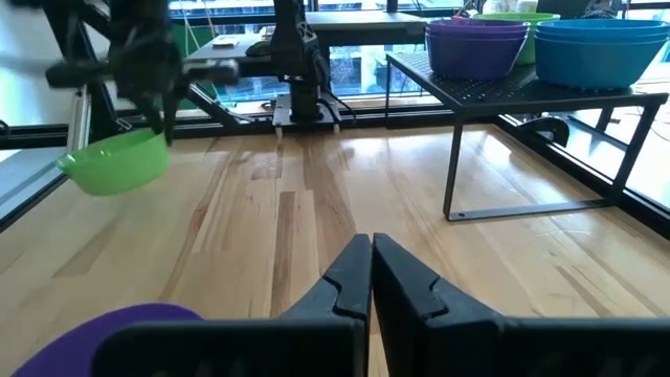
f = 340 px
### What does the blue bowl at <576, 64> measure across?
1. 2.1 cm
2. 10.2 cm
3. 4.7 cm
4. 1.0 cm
3

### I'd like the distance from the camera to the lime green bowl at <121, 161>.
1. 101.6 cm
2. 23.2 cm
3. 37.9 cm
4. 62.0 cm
3

